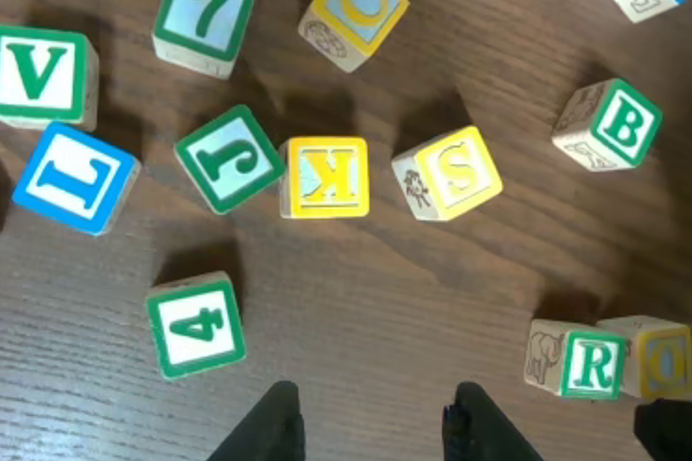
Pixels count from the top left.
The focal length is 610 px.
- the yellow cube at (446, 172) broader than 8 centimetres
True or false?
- false
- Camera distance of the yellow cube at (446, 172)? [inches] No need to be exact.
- approximately 10 inches
